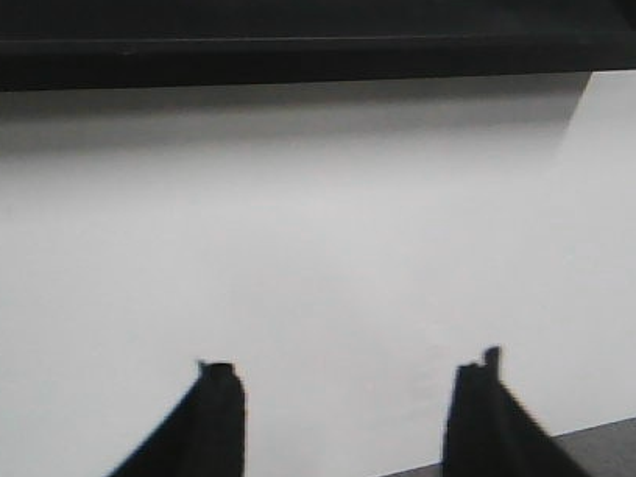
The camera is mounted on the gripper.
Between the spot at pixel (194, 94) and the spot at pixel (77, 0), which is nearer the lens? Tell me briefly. The spot at pixel (77, 0) is in front.
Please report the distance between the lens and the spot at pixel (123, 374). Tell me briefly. 477 millimetres.
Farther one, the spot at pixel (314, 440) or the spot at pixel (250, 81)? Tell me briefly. Farther: the spot at pixel (314, 440)
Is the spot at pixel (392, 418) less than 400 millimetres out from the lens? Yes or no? no
